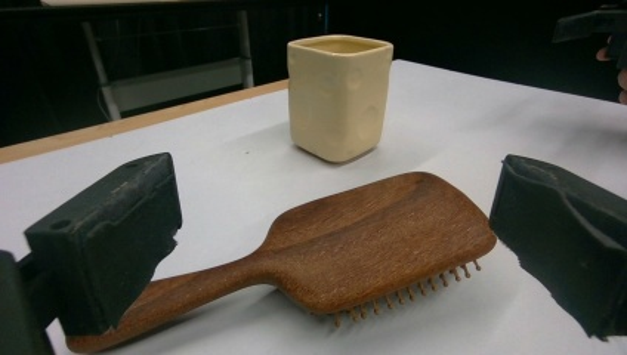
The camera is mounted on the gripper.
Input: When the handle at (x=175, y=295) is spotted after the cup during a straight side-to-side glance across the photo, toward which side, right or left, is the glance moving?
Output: left
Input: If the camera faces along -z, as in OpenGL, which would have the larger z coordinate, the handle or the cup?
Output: the handle
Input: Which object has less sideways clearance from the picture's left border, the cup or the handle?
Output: the handle
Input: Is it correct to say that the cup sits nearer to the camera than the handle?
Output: no
